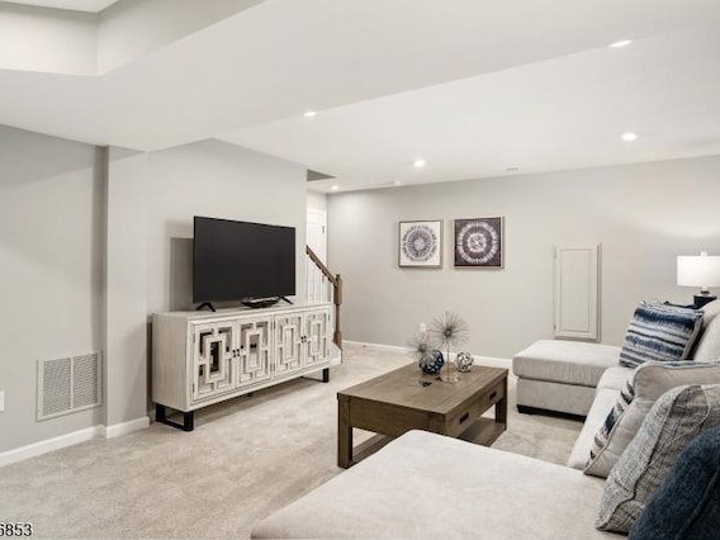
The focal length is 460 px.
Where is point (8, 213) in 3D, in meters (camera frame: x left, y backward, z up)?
(2.16, -2.86, 0.35)

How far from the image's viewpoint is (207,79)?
2116 mm

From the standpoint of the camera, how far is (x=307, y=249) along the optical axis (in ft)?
17.2

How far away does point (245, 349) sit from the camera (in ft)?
12.3

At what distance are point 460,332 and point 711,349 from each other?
10.4 feet

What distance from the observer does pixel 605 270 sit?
4959 millimetres

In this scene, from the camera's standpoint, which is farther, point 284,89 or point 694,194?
point 694,194

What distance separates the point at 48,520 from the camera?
86.6 inches

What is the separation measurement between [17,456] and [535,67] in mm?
3869

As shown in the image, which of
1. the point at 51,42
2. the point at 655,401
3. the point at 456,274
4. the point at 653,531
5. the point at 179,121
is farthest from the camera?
the point at 456,274

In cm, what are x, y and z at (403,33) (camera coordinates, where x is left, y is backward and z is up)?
(-16, -167, 87)

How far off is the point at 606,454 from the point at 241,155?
12.9 feet

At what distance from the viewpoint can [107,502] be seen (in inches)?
92.6

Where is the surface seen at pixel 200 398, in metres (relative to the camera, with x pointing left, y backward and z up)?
(1.18, -3.41, -0.95)

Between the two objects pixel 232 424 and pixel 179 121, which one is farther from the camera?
pixel 232 424

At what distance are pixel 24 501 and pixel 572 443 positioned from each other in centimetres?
325

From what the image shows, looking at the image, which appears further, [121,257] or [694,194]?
[694,194]

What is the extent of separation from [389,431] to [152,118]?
2250 mm

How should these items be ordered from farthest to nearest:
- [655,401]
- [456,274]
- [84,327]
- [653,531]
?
[456,274] → [84,327] → [655,401] → [653,531]

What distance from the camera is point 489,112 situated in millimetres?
3276

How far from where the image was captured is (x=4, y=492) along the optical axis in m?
2.48

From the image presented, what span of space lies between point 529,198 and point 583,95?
2.55 m

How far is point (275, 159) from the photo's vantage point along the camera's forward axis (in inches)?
188
